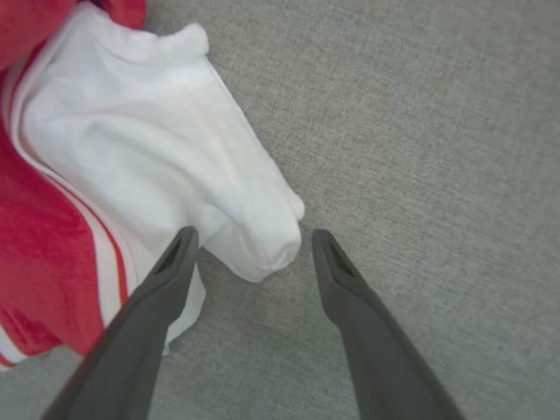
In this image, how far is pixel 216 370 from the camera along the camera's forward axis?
0.12 m

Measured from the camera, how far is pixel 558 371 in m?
0.13

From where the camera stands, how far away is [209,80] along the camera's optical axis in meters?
0.11

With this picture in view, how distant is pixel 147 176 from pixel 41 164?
0.04 meters

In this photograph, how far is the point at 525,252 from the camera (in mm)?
126

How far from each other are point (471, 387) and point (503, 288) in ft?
0.14

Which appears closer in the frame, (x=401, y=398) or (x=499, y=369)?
(x=401, y=398)

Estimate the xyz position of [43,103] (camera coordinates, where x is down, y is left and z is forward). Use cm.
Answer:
(-4.1, 9.1, 9.7)

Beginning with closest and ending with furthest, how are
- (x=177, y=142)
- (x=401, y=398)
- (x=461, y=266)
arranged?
(x=401, y=398), (x=177, y=142), (x=461, y=266)

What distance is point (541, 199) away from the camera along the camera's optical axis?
0.419ft

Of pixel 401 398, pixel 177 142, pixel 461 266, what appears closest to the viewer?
pixel 401 398

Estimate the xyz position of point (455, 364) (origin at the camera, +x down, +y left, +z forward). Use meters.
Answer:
(0.063, -0.071, 0.123)

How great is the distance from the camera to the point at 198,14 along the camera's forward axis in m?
0.12

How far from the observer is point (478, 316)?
4.88 inches

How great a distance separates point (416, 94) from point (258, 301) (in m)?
0.11

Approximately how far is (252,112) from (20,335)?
0.14 m

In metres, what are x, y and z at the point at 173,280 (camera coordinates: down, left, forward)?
(0.020, 0.030, 0.079)

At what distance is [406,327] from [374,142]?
77 millimetres

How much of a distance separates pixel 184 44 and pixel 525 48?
0.476 feet

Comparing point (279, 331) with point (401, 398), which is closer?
point (401, 398)

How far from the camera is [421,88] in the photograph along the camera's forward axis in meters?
0.13

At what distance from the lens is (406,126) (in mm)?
124

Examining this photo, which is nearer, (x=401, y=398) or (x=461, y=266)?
(x=401, y=398)
